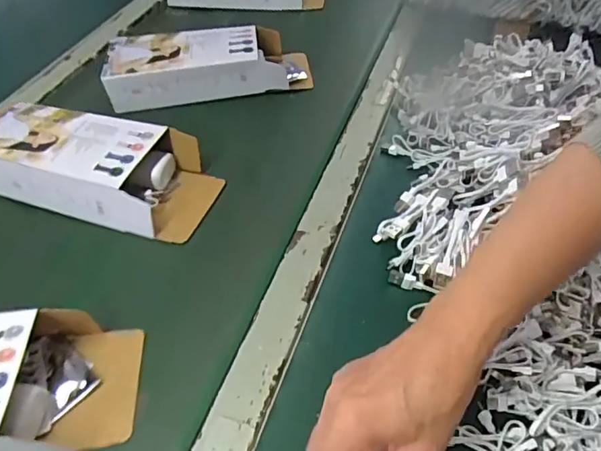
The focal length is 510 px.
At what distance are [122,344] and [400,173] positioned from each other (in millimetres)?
312

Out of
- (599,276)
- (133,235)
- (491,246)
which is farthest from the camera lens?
(133,235)

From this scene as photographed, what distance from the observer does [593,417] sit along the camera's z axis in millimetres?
335

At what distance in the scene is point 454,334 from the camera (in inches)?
11.04

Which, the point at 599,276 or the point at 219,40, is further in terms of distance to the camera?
the point at 219,40

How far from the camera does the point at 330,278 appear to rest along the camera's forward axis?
450mm

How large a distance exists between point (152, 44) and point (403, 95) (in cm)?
32.5

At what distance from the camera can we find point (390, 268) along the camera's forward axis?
43.8 cm

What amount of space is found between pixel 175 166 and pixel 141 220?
86mm

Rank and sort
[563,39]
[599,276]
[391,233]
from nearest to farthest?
[599,276]
[391,233]
[563,39]

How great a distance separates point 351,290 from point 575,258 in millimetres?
186

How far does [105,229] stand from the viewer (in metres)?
0.516

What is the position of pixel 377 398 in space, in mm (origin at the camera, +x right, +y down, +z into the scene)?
(42, 94, 274)

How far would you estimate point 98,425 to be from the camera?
383 mm

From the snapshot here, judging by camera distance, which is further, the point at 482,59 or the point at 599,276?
the point at 482,59

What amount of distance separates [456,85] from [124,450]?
470mm

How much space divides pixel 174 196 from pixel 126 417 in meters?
0.234

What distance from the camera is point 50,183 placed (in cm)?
51.2

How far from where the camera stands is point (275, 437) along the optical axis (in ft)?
1.185

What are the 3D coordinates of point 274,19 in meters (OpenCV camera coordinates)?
(-0.042, -0.337, 0.834)

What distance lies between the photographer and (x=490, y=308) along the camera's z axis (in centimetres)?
28.3

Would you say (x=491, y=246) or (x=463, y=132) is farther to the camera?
(x=463, y=132)

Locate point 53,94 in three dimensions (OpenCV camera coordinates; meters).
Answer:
(-0.339, -0.180, 0.718)
